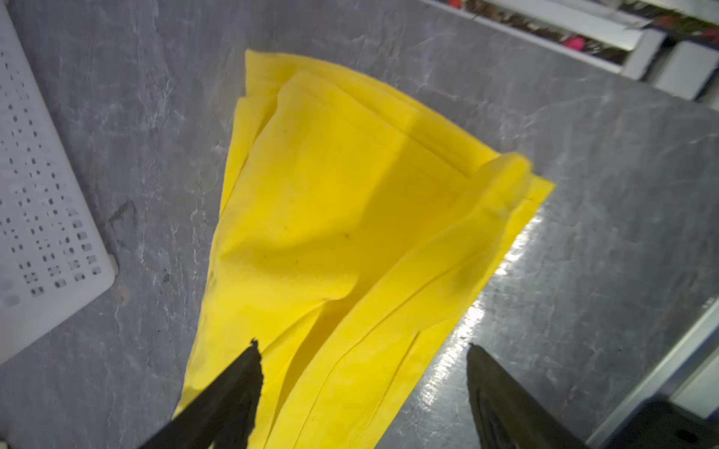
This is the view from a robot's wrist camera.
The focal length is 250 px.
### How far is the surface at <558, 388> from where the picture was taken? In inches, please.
6.7 in

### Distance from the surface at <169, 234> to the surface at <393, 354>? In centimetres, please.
21.6 cm

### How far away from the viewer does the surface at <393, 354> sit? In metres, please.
0.190 m

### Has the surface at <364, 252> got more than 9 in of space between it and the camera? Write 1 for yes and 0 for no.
0

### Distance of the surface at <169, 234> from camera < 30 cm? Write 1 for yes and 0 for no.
1

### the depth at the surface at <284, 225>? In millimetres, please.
186 mm

